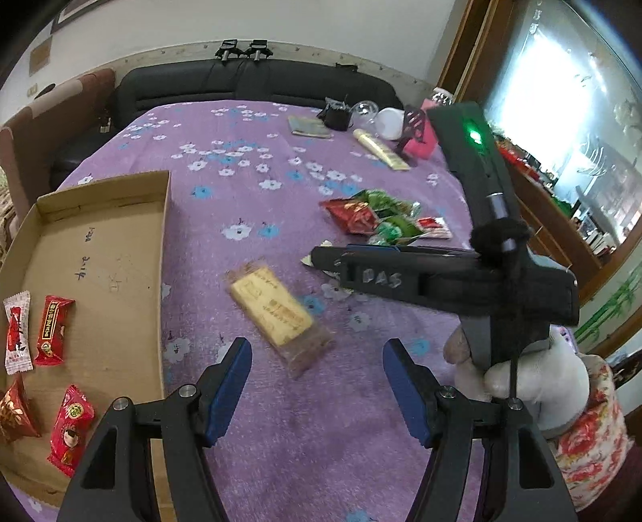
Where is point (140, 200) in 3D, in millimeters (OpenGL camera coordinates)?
(-197, 86, -213)

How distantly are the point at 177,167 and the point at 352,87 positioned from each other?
1.401 m

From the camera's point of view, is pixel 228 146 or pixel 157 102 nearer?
pixel 228 146

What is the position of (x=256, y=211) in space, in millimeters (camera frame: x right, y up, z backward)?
(-65, 70, -253)

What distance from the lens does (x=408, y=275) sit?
0.096 meters

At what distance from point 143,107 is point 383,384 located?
1.661m

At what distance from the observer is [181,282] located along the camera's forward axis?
181mm

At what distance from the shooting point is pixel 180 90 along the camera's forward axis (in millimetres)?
921

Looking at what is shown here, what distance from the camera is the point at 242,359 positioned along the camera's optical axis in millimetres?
105

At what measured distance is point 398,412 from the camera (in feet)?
0.504

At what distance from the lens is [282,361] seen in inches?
6.43

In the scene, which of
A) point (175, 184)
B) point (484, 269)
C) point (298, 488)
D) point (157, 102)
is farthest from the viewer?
point (157, 102)

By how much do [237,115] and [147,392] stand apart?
0.555 m

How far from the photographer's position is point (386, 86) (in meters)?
1.221

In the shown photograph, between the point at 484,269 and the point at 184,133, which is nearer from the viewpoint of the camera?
the point at 484,269

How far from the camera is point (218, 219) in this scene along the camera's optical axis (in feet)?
0.770

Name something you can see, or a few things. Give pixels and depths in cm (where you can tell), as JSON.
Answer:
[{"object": "purple flowered cloth", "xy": [249, 181], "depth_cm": 28.4}, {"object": "yellow snack bar", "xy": [277, 311], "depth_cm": 17.7}, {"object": "dark sofa", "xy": [249, 80], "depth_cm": 100.3}, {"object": "long yellow packet", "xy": [381, 149], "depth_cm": 42.1}, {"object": "booklet", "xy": [309, 127], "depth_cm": 44.8}, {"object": "cardboard box", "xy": [100, 225]}]

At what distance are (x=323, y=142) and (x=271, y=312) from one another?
37.5 centimetres
